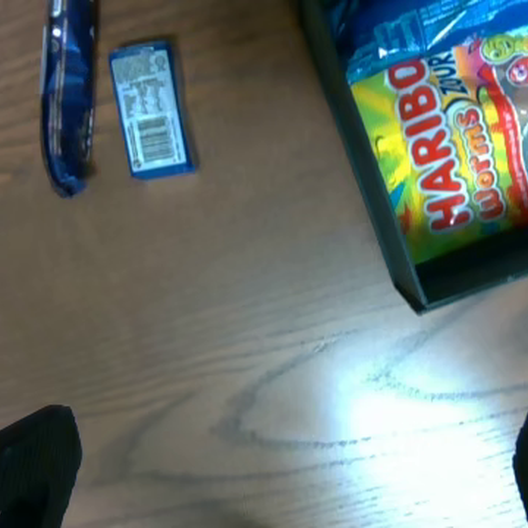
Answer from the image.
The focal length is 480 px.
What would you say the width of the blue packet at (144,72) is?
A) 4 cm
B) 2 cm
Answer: A) 4 cm
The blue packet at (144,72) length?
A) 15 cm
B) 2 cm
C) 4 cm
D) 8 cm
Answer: D) 8 cm
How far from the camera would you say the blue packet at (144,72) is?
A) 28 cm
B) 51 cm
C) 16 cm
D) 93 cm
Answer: A) 28 cm
